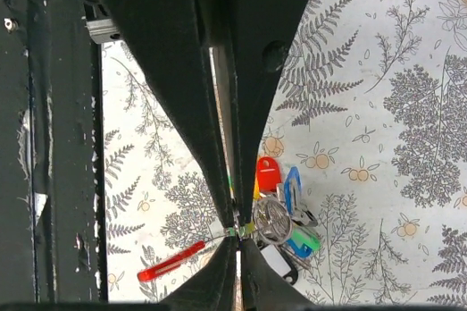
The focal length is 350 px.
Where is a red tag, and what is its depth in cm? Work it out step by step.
Pixel: (268, 168)
Endpoints: (265, 157), (271, 191)
Apparent span = √((271 - 265)² + (191 - 157)²) = 35 px
Actual span ≈ 3.0 cm
Depth = focal length · actual span / apparent span = 350 · 3.0 / 35 = 30.0 cm
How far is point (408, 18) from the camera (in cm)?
29.6
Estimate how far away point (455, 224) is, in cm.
29.3
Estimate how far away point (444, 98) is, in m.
0.294
